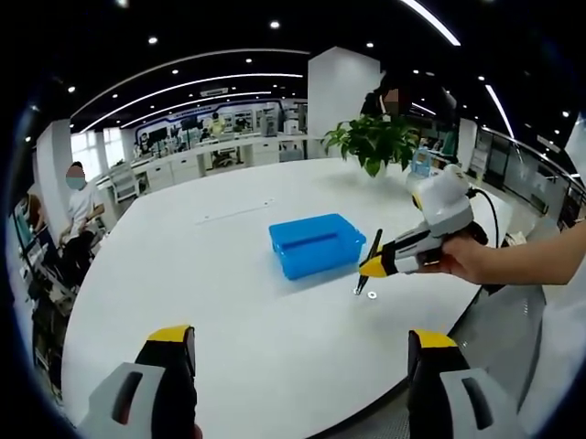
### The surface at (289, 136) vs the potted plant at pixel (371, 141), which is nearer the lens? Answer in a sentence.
In this photo, of the surface at (289, 136) and the potted plant at pixel (371, 141), the one closer to the camera is the potted plant at pixel (371, 141).

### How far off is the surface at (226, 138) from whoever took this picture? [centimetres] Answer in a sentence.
From the lens, the surface at (226, 138) is about 361.8 centimetres away.

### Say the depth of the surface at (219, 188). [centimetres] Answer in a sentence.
The distance between the lens and the surface at (219, 188) is 76.8 centimetres.

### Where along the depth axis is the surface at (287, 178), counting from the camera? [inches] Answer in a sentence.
The depth of the surface at (287, 178) is 32.9 inches.

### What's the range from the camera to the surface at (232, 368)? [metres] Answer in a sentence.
The estimated depth of the surface at (232, 368) from the camera is 0.204 metres.

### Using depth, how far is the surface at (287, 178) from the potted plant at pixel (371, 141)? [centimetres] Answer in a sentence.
Taking depth into account, the surface at (287, 178) and the potted plant at pixel (371, 141) are 40.3 centimetres apart.

